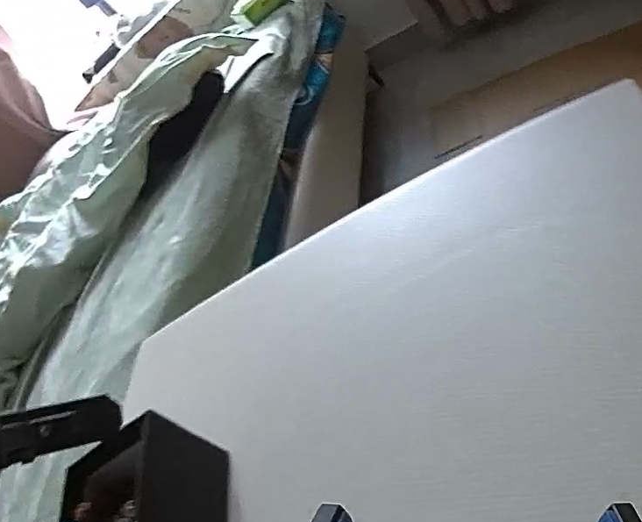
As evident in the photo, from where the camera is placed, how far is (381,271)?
0.988 feet

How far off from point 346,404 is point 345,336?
4.3cm

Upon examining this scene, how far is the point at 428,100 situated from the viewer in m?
1.43

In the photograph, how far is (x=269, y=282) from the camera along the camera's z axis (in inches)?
14.92

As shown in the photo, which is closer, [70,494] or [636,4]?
[70,494]

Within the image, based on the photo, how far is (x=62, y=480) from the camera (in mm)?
450

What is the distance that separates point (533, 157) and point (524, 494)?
0.602 feet

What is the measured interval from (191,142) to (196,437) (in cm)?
65.9

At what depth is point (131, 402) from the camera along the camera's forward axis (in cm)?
42.6

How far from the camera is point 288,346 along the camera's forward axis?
31.7 centimetres

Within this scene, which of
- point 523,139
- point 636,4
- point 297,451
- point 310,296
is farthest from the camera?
point 636,4

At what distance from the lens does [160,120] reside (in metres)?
0.82

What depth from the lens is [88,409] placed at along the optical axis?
0.689 feet

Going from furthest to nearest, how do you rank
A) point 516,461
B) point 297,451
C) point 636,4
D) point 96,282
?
1. point 636,4
2. point 96,282
3. point 297,451
4. point 516,461

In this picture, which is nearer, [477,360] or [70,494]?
[477,360]

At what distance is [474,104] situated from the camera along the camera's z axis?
49.63 inches

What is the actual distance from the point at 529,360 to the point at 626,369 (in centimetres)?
4.2

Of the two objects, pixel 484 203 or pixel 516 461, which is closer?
pixel 516 461

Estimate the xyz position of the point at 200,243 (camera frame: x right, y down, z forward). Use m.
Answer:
(-0.141, -0.024, 0.623)

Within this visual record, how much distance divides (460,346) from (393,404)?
0.04 meters

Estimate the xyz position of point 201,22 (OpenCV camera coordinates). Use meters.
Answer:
(-0.445, -0.814, 1.693)

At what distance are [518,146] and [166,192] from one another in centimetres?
57.6

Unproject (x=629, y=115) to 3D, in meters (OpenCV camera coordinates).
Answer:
(0.154, -0.085, 0.246)
